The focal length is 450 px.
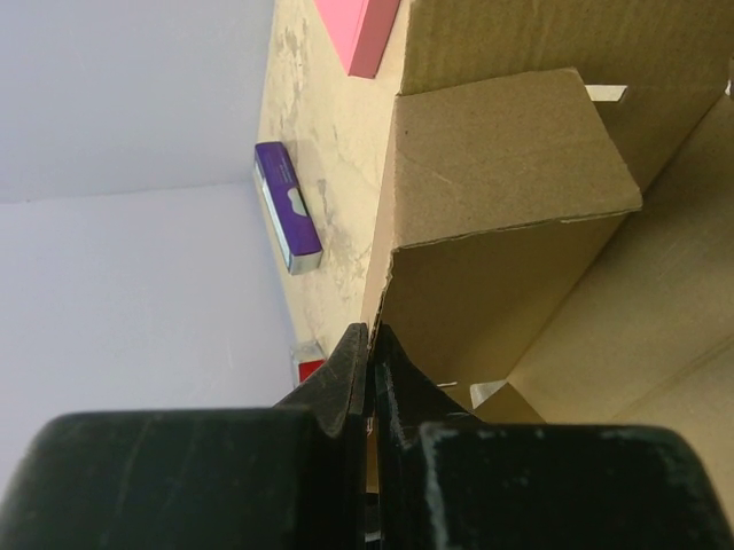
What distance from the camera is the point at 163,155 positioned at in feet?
2.51

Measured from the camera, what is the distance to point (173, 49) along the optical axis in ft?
1.91

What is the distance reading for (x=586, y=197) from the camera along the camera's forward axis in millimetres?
89

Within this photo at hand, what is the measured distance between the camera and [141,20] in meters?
0.53

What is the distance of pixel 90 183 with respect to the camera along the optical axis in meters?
0.78

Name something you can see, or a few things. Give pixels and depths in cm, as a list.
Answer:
- box [505,149]: 9.8 cm

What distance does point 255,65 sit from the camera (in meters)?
0.64

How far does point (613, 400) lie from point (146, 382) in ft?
2.39

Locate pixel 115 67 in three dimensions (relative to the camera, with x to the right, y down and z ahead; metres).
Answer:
(-0.338, -0.279, 0.577)

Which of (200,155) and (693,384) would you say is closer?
(693,384)

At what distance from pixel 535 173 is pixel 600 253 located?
108 mm

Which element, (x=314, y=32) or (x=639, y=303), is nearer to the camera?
(x=639, y=303)

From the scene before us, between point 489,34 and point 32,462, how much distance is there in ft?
0.36

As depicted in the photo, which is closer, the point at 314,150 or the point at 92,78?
the point at 314,150

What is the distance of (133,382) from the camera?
0.73 m

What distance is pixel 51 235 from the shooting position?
30.15 inches

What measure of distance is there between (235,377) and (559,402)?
2.152 ft

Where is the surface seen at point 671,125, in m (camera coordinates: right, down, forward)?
(0.089, -0.047, 0.135)
